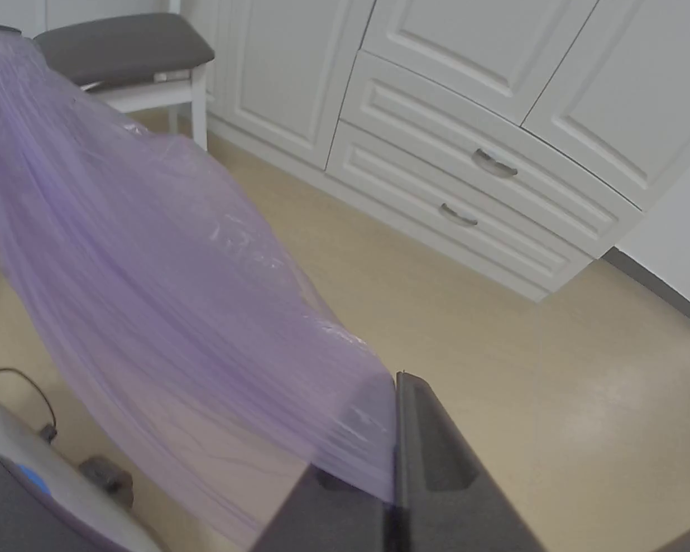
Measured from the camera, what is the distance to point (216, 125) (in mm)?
893

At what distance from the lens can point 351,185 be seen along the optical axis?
2.676 feet

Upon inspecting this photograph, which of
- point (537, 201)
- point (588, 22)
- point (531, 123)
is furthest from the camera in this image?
point (537, 201)

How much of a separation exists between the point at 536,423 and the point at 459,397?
0.766 ft

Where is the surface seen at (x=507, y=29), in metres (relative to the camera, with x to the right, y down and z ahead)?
(0.296, -0.459, 0.365)

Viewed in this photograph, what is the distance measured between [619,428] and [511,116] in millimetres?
979

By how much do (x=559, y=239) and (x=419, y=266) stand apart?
39.5cm

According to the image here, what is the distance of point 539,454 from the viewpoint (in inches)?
21.87

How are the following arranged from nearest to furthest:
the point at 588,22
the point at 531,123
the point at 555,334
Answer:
the point at 588,22
the point at 531,123
the point at 555,334

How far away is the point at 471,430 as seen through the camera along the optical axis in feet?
1.88

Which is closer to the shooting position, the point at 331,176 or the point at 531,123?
the point at 531,123

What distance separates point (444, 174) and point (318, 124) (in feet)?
1.20

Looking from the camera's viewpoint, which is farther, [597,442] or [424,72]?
[597,442]

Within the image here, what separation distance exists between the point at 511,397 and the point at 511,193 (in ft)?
1.67

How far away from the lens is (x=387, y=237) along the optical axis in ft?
2.78

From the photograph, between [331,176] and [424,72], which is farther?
[331,176]

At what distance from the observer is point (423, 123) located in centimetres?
58.3

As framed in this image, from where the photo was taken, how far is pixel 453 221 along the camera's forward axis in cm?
74.5

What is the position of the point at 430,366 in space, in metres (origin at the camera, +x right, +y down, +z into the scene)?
(0.191, 0.213, 0.644)

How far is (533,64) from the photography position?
1.276ft

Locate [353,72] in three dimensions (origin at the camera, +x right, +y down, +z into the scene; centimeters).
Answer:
(0.6, -46.5, 56.8)

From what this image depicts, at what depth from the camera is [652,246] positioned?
3.052 feet

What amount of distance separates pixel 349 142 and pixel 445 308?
0.51 m
